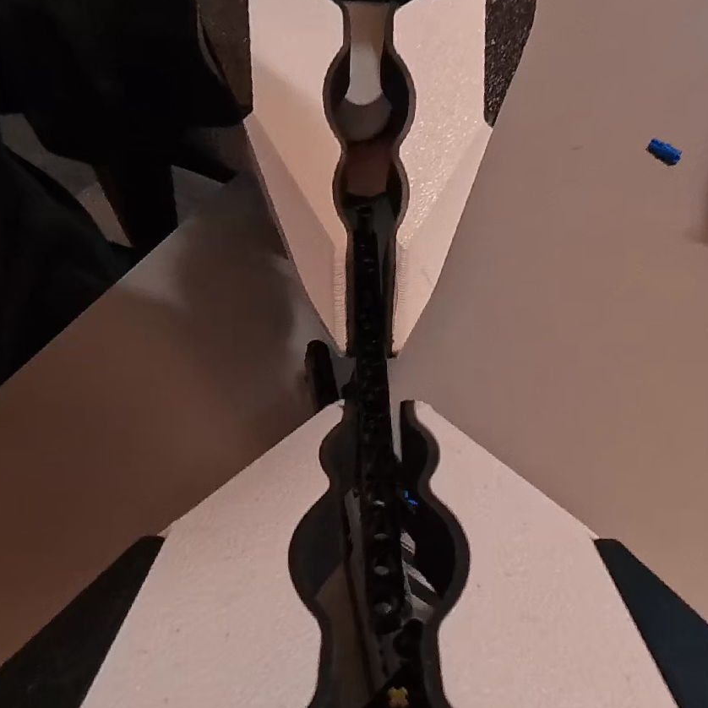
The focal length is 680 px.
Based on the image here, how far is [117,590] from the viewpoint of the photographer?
0.082 meters

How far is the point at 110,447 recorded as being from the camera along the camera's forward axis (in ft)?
0.760

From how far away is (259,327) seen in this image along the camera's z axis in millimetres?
264

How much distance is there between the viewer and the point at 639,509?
197mm

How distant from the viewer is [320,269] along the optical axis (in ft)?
0.575

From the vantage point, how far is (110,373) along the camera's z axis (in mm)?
255

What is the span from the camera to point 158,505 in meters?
0.214
